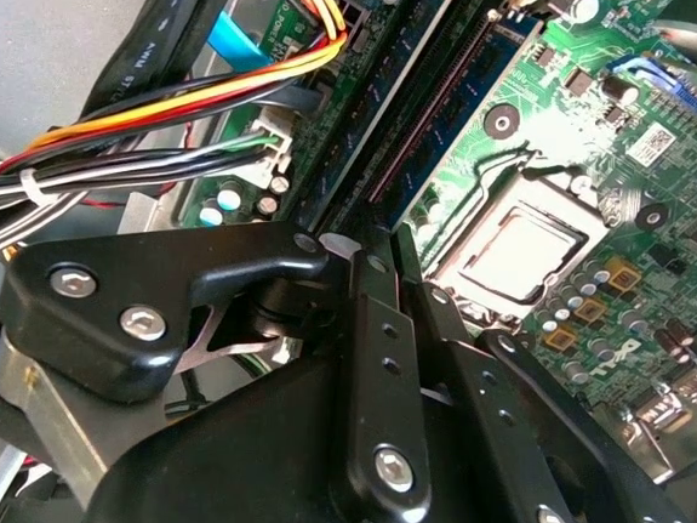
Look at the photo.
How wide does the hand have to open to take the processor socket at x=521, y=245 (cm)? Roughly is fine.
around 5 centimetres
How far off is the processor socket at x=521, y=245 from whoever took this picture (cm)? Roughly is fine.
around 18 centimetres
